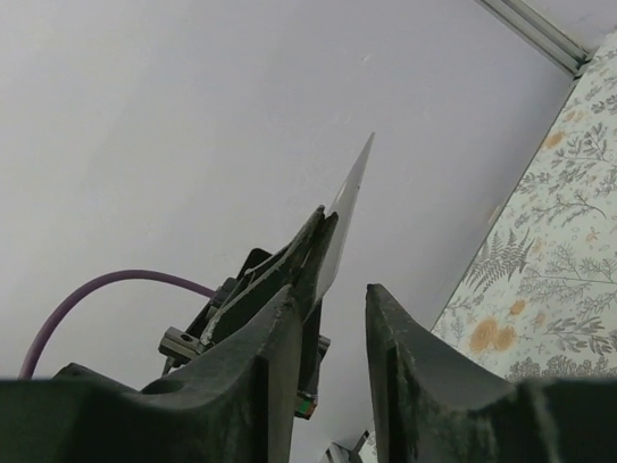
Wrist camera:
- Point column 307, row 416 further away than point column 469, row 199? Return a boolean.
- false
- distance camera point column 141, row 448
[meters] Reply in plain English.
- The distance from the camera to point column 141, row 448 comes out to 0.042 m.
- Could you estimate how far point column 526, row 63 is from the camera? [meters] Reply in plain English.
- Seen from the camera, point column 526, row 63 lies at a depth of 0.772 m.
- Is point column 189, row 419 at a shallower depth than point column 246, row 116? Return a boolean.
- true
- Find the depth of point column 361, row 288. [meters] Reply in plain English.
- From the lens, point column 361, row 288 is about 0.756 m away.
